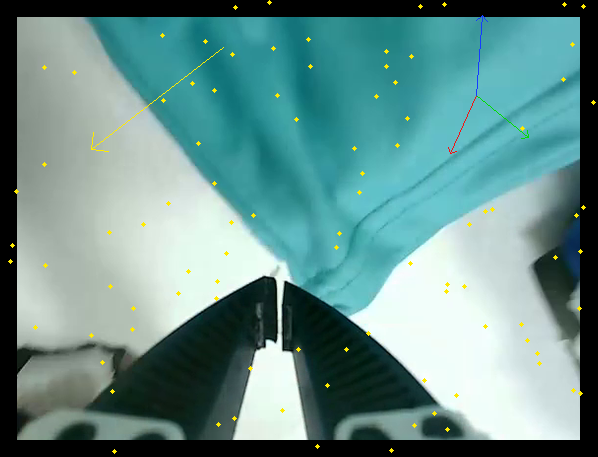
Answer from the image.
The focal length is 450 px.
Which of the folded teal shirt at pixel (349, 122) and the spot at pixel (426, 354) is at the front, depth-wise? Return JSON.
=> {"value": "folded teal shirt at pixel (349, 122)"}
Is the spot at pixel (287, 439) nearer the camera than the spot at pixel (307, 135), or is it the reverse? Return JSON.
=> {"value": "spot at pixel (307, 135)"}
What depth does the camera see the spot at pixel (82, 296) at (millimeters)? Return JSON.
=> {"value_mm": 223}
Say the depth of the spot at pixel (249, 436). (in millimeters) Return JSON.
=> {"value_mm": 274}
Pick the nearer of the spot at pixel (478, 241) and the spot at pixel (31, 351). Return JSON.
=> {"value": "spot at pixel (478, 241)"}
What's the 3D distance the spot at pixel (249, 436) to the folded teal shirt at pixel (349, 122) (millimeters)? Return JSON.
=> {"value_mm": 207}
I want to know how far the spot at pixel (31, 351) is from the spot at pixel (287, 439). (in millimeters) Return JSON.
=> {"value_mm": 156}
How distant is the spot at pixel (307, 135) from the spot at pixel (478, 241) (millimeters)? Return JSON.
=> {"value_mm": 79}
